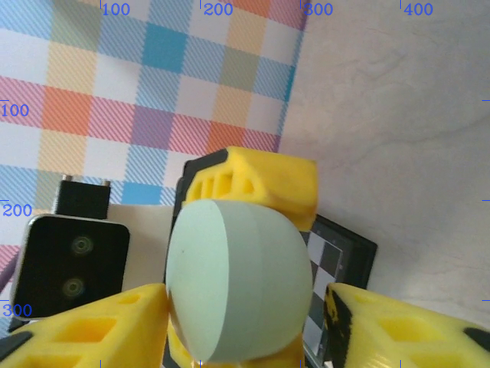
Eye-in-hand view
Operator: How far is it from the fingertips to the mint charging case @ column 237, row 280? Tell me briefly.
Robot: About 3cm.
